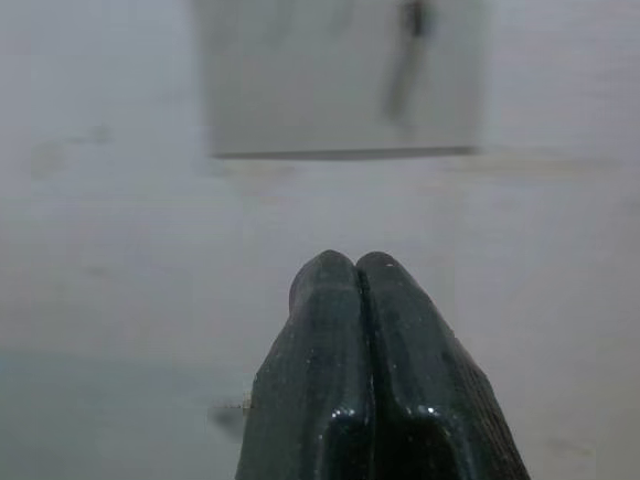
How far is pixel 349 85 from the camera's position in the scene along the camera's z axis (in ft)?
1.46

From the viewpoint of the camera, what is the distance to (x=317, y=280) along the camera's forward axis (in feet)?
0.26

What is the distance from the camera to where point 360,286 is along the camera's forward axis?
0.08m

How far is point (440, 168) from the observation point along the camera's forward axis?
44.8 cm

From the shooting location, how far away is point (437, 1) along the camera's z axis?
15.89 inches

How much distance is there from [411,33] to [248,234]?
0.27 meters

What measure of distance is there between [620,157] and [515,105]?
0.11m

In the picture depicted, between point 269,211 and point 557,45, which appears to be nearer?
point 557,45

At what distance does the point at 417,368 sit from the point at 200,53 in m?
0.49

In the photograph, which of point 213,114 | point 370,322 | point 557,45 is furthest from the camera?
point 213,114

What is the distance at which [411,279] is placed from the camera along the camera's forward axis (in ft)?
0.28

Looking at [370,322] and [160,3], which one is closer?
[370,322]

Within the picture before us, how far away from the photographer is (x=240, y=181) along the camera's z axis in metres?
0.51

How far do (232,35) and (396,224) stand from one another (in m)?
0.26

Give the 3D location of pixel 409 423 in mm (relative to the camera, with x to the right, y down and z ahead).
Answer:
(12, 24, 58)

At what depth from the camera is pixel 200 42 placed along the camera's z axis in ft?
1.55

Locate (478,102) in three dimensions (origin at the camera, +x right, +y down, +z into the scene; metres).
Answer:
(0.149, -0.130, 0.421)

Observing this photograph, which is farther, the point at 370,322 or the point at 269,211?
the point at 269,211

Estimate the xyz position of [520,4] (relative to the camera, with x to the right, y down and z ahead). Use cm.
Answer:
(17.5, -20.5, 39.2)

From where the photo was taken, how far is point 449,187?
0.45m

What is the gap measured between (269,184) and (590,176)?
0.32 meters

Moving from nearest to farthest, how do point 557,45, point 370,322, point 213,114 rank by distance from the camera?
point 370,322 → point 557,45 → point 213,114
